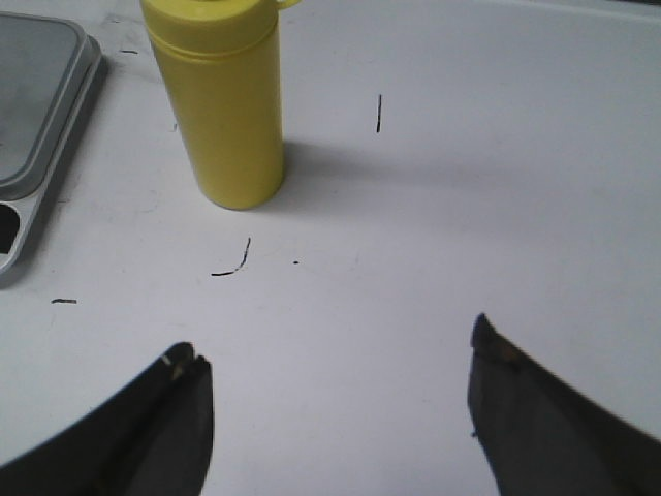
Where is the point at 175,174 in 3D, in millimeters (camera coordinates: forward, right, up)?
(371, -111, 45)

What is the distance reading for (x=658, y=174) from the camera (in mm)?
395

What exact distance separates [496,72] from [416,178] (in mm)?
132

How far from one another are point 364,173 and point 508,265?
12.2cm

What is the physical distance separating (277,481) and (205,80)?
0.218 metres

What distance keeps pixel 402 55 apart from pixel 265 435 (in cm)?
32.0

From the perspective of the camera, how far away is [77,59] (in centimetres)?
36.4

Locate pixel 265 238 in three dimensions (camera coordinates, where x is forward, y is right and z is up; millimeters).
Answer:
(353, -43, -1)

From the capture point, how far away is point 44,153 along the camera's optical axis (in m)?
0.334

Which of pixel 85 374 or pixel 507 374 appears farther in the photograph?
pixel 85 374

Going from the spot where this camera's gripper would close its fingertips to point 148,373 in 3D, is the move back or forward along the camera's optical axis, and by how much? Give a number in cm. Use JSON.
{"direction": "back", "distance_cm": 2.1}

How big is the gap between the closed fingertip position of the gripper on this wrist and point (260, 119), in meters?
0.197

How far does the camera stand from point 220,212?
0.360m

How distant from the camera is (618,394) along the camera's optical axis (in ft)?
1.044

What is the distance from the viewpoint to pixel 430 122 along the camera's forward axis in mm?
406

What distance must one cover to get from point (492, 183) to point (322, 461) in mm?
229

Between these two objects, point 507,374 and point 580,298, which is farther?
point 580,298

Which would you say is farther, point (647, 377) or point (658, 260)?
point (658, 260)

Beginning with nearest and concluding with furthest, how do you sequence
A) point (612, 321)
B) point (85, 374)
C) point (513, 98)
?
point (85, 374) < point (612, 321) < point (513, 98)

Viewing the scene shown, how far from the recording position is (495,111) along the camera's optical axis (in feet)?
1.361

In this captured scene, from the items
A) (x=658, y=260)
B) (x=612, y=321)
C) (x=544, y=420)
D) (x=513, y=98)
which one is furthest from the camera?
(x=513, y=98)

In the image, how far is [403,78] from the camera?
0.425 metres

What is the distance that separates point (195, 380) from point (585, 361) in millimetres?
297

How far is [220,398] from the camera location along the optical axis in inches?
12.00

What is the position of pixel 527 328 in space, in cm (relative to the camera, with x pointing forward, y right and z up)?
(33.4, 13.1, -6.0)

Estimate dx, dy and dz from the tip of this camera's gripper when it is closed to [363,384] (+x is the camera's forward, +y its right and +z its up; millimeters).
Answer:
(196, 19, -59)

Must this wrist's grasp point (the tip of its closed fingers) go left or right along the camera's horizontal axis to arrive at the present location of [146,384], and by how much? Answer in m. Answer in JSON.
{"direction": "left", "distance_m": 0.035}
